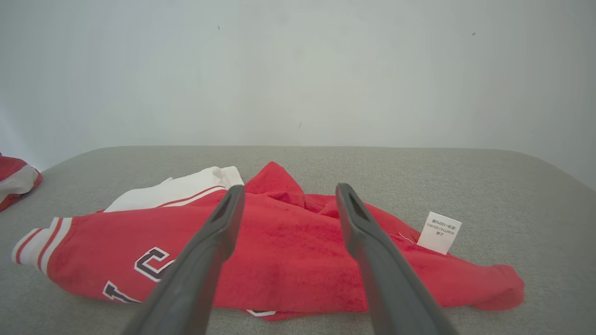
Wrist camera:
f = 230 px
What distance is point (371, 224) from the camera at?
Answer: I'd estimate 84 millimetres.
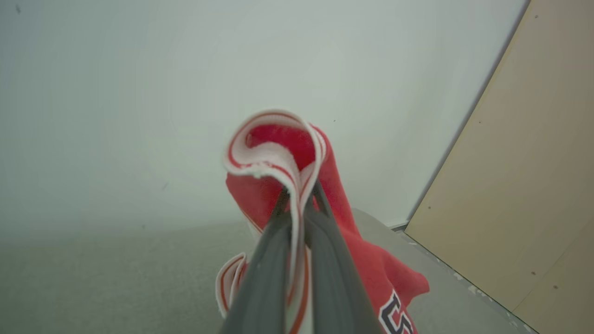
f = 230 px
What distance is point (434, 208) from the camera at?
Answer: I'd estimate 1020 millimetres.
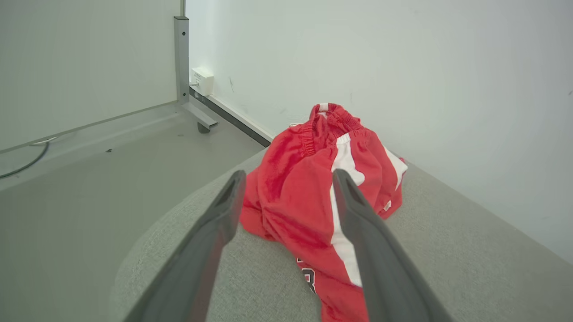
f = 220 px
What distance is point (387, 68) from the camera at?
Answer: I'd estimate 559 millimetres.
